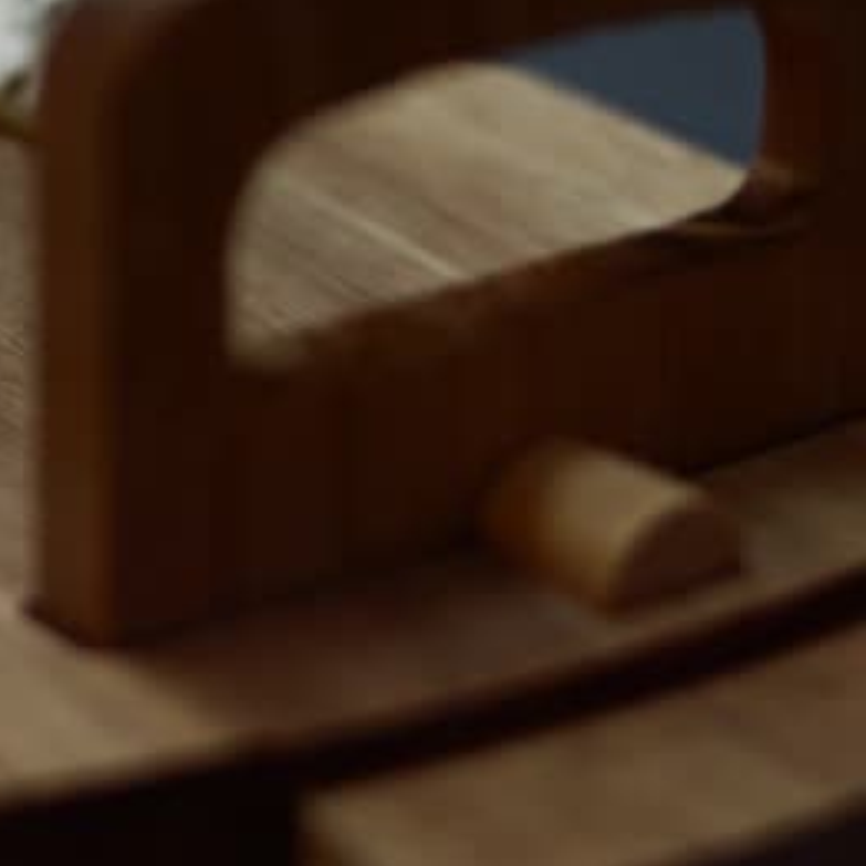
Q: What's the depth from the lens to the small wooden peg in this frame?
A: The camera is 385 mm from the small wooden peg.
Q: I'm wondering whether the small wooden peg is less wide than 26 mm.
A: Yes
